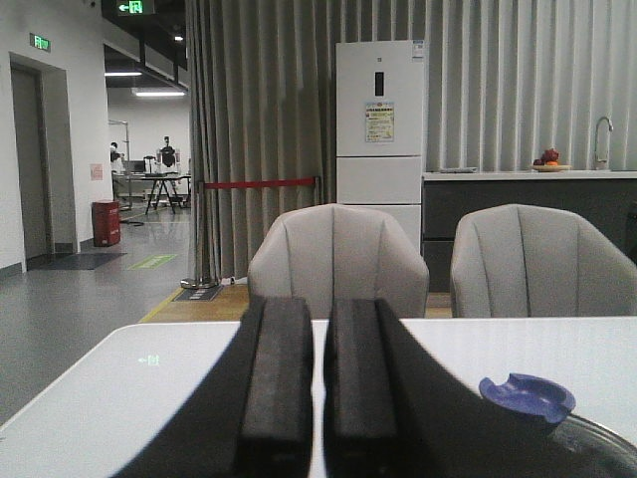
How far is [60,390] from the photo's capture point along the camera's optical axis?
63.4cm

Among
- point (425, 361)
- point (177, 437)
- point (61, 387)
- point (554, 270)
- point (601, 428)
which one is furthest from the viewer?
point (554, 270)

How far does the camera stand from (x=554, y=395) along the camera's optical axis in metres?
0.342

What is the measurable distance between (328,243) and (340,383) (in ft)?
4.257

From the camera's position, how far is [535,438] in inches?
2.82

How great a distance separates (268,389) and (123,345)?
0.788 metres

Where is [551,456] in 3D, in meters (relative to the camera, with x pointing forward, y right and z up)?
(0.068, 0.032, -0.033)

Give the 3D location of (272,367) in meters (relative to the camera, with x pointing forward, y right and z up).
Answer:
(0.088, -0.008, -0.027)

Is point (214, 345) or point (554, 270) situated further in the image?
point (554, 270)

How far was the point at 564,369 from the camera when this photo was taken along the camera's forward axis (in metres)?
0.686

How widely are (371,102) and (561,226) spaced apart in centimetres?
198.2

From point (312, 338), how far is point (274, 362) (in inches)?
0.55

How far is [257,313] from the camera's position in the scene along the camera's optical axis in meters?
0.105

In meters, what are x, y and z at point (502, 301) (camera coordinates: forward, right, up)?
(1.320, 0.491, -0.227)

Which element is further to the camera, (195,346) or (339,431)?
(195,346)

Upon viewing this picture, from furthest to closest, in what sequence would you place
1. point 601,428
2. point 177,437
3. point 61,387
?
1. point 61,387
2. point 601,428
3. point 177,437

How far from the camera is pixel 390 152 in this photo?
10.383 feet

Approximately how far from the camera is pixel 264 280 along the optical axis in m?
1.257

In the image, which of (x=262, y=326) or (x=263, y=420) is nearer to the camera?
(x=263, y=420)

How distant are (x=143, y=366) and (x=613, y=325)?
0.786 metres

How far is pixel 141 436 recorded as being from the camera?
1.746 feet

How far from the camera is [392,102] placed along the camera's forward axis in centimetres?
312.7

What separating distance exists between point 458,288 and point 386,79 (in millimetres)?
2159
